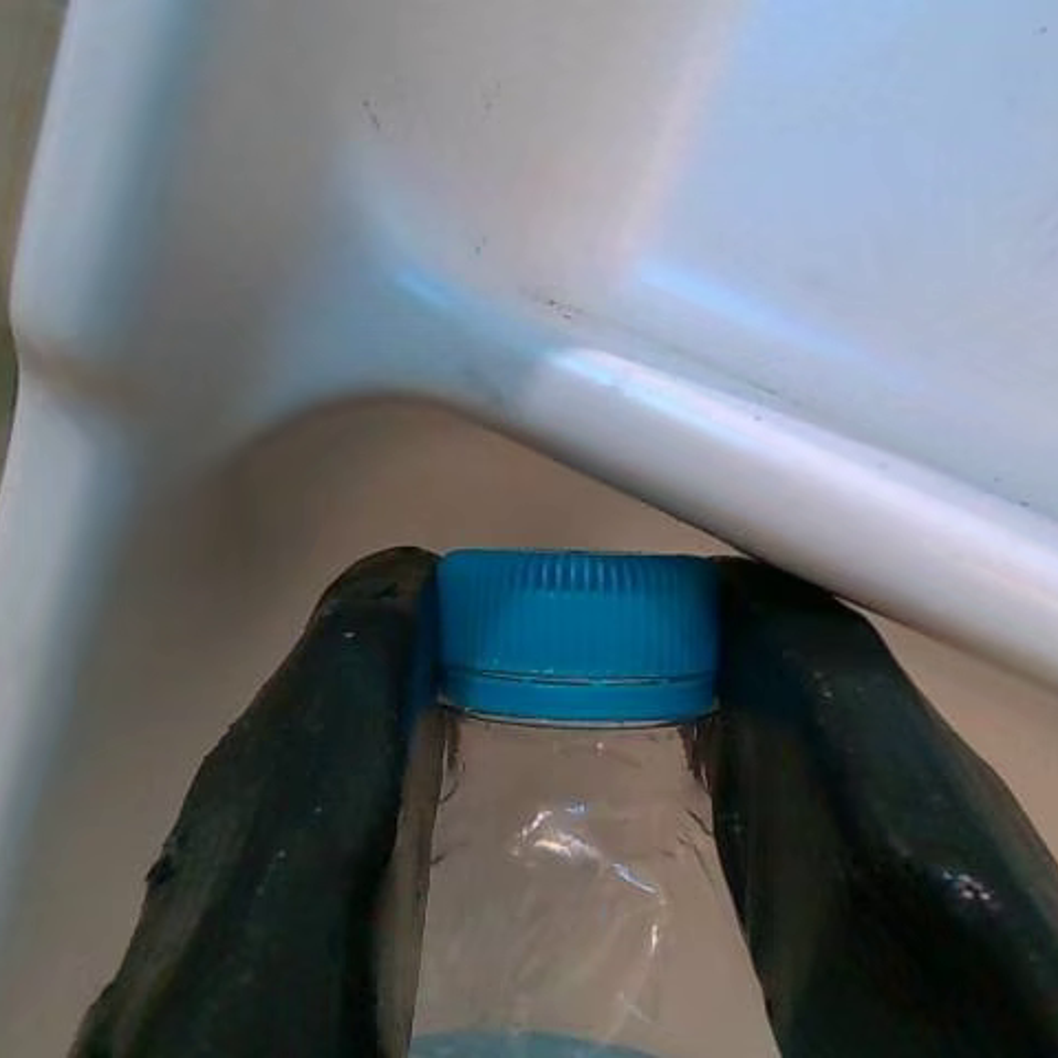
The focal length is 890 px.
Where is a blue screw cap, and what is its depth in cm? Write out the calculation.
Position in the image: (578, 640)
Edge pixels: (579, 552), (579, 724)
Size in pixels = 724 - 552 = 172 px
Physical size ≈ 1.7 cm
Depth = focal length * physical size / size in pixels = 890 * 1.7 / 172 = 8.8 cm
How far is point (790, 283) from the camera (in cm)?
10.5
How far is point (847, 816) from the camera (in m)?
0.061
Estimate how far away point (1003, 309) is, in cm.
10.4
